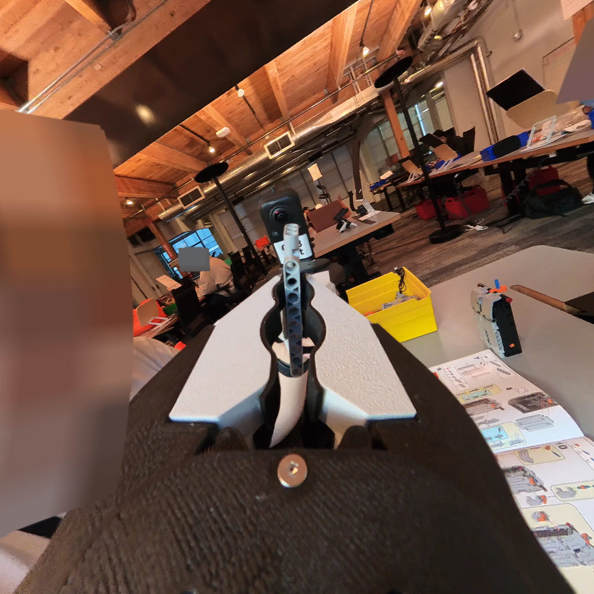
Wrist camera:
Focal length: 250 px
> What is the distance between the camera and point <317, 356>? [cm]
8.1 cm
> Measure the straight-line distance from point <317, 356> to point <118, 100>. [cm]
354.2 cm
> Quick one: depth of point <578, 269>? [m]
0.531 m
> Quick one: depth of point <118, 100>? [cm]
245.0 cm
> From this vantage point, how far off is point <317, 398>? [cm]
7.1 cm
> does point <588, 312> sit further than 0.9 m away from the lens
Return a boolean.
False
